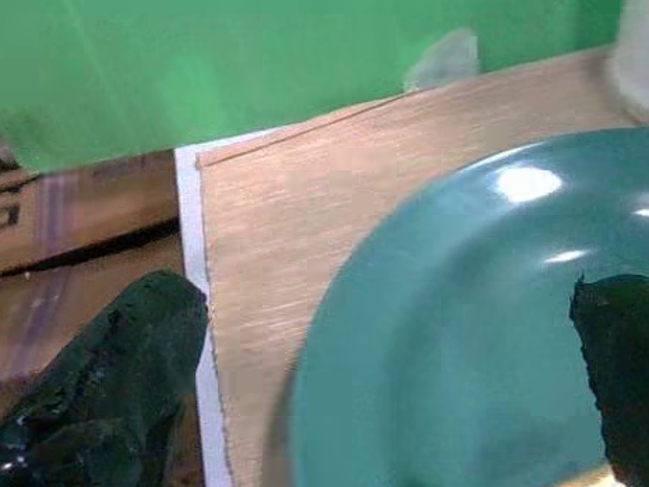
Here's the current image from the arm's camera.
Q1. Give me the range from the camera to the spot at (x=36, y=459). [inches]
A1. 2.4 inches, roughly.

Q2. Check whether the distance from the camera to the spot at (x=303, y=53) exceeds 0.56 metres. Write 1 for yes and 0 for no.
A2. 0

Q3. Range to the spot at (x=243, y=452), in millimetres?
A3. I'd estimate 191 millimetres.

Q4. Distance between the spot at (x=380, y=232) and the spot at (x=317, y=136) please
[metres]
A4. Estimated: 0.129 metres.

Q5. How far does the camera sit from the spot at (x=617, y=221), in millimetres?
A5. Looks like 209 millimetres.

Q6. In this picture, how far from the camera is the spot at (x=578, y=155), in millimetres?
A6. Its depth is about 217 millimetres.

